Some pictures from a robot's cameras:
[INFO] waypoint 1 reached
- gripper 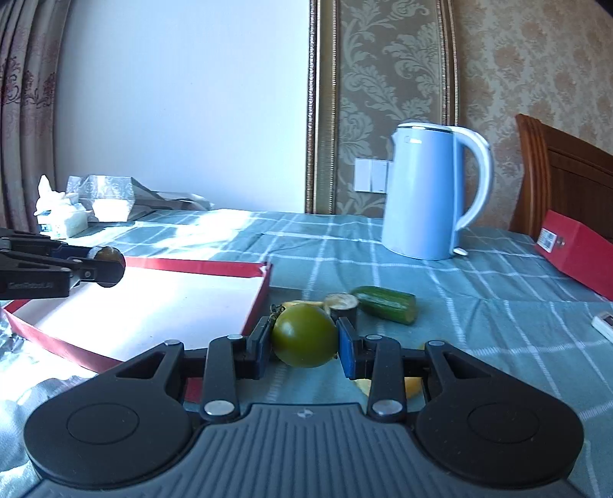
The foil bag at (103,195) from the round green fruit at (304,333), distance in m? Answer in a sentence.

I get 0.772 metres.

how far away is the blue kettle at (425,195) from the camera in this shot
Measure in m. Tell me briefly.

Close to 0.442 metres.

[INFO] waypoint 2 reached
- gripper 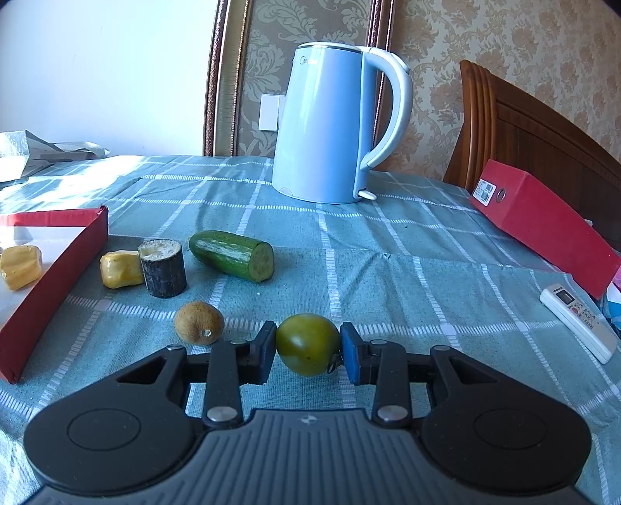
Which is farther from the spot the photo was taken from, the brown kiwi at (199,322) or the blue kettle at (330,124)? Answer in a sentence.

It would be the blue kettle.

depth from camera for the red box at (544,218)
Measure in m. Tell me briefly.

Maybe 0.320 metres.

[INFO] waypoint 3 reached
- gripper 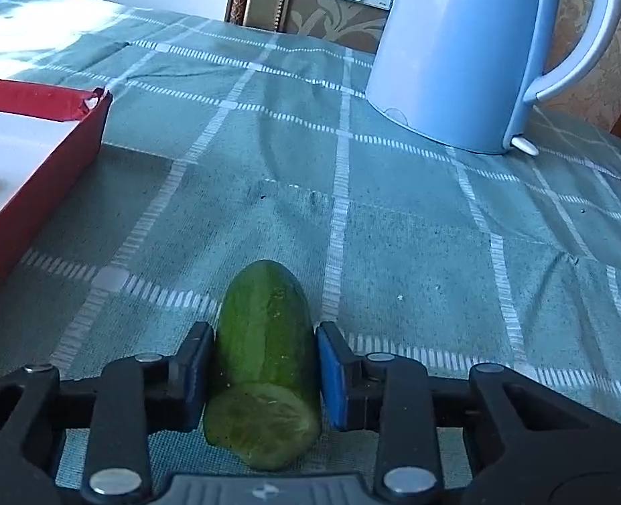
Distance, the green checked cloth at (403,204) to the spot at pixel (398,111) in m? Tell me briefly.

roughly 0.146 metres

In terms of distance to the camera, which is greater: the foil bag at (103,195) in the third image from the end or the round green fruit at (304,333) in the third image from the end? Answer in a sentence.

It's the foil bag.

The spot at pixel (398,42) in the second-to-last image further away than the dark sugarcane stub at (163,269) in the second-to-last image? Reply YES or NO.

YES.

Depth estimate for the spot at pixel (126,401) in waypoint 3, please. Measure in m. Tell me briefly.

0.077 metres from the camera.

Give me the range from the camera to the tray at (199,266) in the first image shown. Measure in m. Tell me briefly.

0.359 metres.

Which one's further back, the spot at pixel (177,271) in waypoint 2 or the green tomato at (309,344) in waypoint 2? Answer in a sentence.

The spot at pixel (177,271) in waypoint 2 is the more distant one.

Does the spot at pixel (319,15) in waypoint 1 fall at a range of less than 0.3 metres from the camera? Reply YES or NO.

NO.

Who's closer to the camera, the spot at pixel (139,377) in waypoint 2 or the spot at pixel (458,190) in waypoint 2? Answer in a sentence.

It's the spot at pixel (139,377) in waypoint 2.

